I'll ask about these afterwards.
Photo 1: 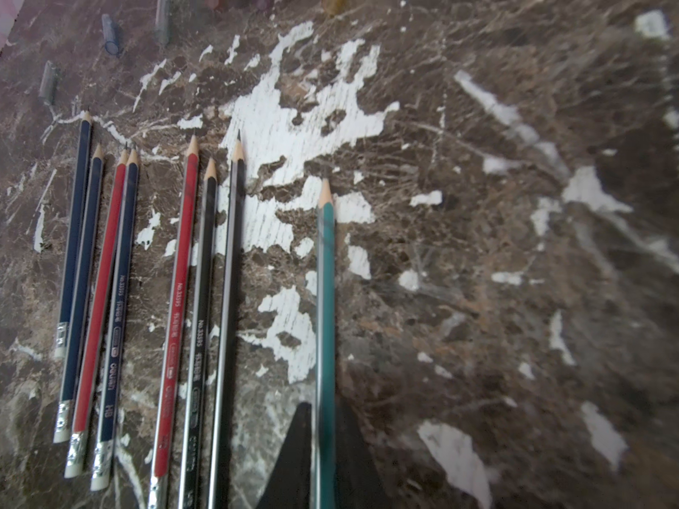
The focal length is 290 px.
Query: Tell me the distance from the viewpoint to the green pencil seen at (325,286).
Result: It's 114 millimetres away.
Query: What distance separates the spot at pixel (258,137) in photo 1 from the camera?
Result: Maybe 151 millimetres.
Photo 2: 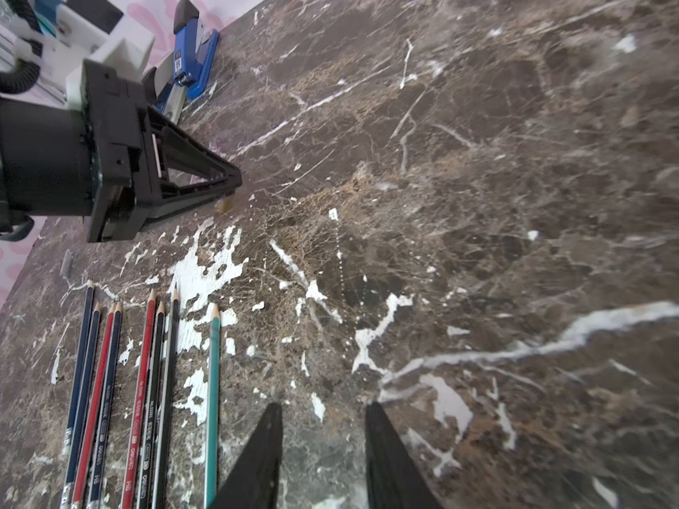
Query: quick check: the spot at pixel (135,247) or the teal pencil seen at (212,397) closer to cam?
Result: I'd say the teal pencil seen at (212,397).
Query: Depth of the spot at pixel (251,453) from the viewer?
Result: It's 69 millimetres away.
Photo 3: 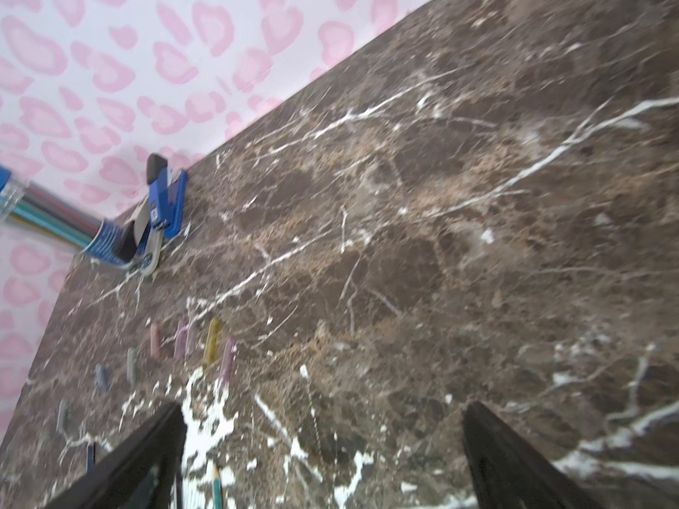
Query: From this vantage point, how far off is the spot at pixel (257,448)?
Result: Roughly 249 millimetres from the viewpoint.
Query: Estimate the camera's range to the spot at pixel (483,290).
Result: Around 222 millimetres.
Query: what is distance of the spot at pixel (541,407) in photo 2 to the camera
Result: Close to 127 millimetres.
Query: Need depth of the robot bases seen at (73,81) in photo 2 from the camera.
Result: Looks like 149 millimetres.
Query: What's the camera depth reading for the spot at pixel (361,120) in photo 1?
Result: That's 131 millimetres.
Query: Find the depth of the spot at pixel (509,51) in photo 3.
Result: The spot at pixel (509,51) in photo 3 sits about 302 millimetres away.
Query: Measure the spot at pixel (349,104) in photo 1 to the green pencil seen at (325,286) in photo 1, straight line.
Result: About 81 millimetres apart.
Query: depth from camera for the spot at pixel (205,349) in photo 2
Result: 218 millimetres or so.
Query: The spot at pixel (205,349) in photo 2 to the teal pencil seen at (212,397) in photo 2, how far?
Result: Looks like 39 millimetres.
